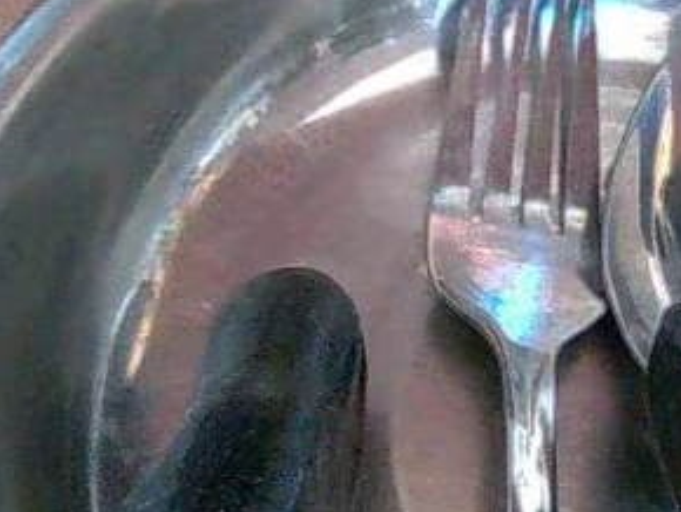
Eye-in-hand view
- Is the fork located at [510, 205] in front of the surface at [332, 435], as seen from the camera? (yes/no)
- no
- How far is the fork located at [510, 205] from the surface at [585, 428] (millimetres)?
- 33 millimetres
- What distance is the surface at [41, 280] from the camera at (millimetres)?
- 121 millimetres
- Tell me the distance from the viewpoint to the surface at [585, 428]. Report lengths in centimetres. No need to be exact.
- 11 centimetres
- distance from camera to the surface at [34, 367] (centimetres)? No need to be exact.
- 12 centimetres
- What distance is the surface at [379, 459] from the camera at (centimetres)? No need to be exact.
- 12 centimetres
